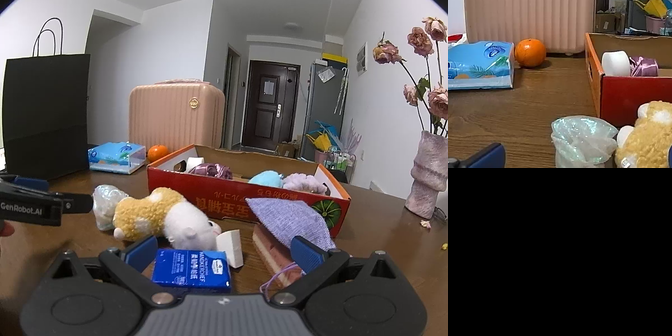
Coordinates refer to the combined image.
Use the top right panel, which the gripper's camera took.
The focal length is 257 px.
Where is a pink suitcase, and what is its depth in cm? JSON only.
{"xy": [529, 0], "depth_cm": 52.3}
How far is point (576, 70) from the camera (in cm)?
51.0
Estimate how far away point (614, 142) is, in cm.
22.0
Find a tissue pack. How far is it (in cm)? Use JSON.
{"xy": [474, 65], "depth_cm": 38.4}
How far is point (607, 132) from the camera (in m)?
0.22
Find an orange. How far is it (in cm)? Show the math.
Pixel: (530, 53)
Opposite edges: (530, 38), (530, 67)
Size in pixels = 67 − 38 = 29 px
Physical size ≈ 5.8 cm
Depth = focal length × physical size ÷ size in pixels = 257 × 5.8 ÷ 29 = 51.4 cm
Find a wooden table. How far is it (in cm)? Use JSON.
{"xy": [528, 107], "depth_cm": 36.2}
